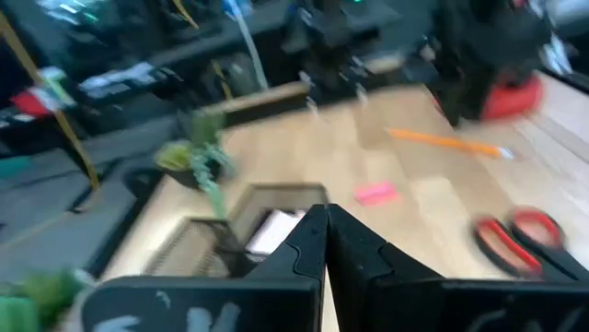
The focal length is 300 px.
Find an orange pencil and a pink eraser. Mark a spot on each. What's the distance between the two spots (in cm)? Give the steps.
Orange pencil: at (495, 151), depth: about 38.0 cm
Pink eraser: at (369, 195), depth: about 37.9 cm
Offset across the image: about 17.2 cm
Depth offset = 38.0 - 37.9 = 0.1 cm
Total distance = sqrt(offset across the image^2 + depth offset^2) = sqrt(17.2^2 + 0.1^2) = 17.2 cm
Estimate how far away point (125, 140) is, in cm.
329.5
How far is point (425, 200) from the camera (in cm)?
35.2
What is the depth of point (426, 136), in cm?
44.6
